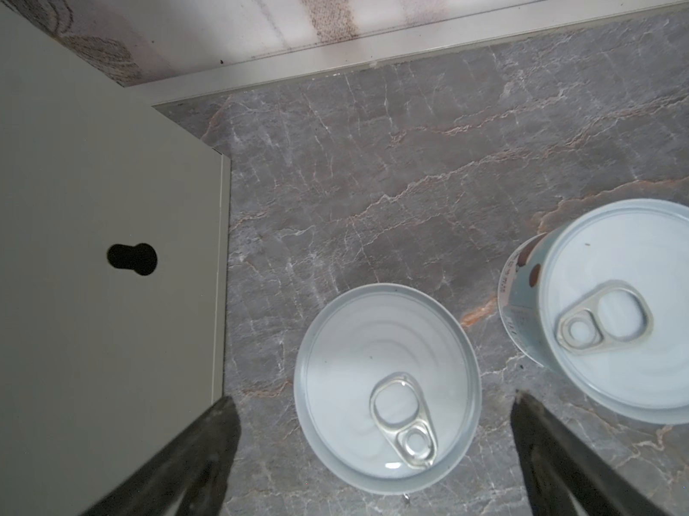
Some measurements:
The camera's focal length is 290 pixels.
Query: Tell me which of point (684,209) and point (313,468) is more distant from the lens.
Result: point (313,468)
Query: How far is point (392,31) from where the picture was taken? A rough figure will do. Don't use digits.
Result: two hundred twenty-two millimetres
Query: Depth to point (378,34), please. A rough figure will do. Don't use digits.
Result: two hundred twenty-one millimetres
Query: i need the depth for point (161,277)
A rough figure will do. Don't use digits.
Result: one hundred sixty-two millimetres
